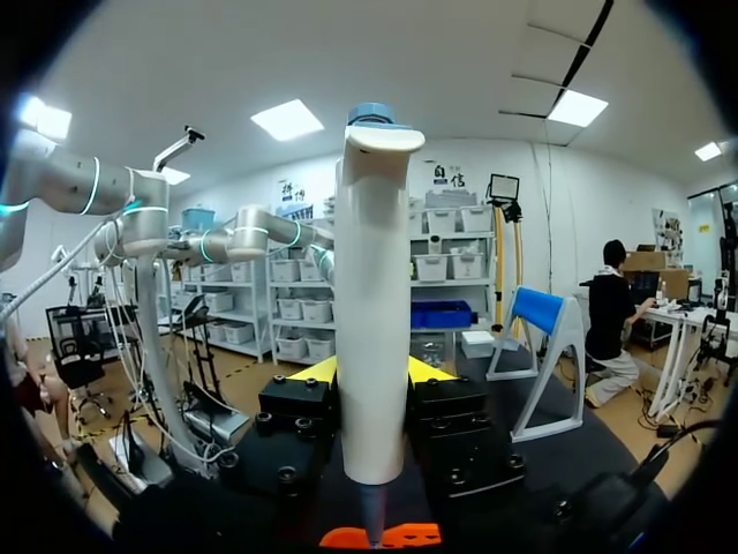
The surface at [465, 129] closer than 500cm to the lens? yes
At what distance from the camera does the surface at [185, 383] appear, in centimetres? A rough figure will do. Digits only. 92
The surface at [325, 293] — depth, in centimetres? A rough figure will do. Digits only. 290
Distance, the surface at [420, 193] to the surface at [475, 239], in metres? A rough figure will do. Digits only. 0.97
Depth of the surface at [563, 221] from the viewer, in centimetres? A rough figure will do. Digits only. 225
